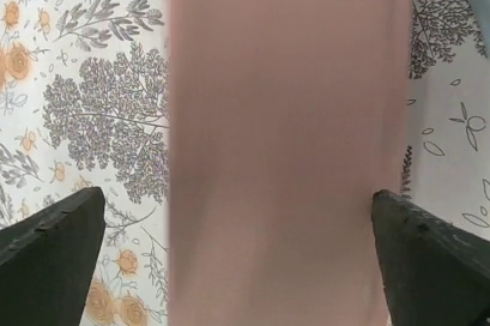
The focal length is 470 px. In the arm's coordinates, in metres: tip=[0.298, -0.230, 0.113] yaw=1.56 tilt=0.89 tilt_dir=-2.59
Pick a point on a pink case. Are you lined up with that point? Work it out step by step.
Pink case: pixel (282, 125)
Going straight down, the gripper lands at: (241, 199)
Gap right in the picture ≈ 0.010 m
Gap up in the picture ≈ 0.024 m
Picture right, in the arm's axes = (cos(yaw), sin(yaw)) = (cos(1.56), sin(1.56)) = (0.011, 1.000)
Picture up, in the arm's axes = (-sin(yaw), cos(yaw)) = (-1.000, 0.011)
Move = gap right · picture right + gap up · picture up = 0.010 · (0.011, 1.000) + 0.024 · (-1.000, 0.011) = (-0.024, 0.010) m
Goal = tip + move = (0.298, -0.230) + (-0.024, 0.010) = (0.274, -0.220) m
Distance to move = √((-0.024)² + 0.010²) = 0.026 m
Lined up (within 0.02 m)? 0.026 ≥ 0.02, so no
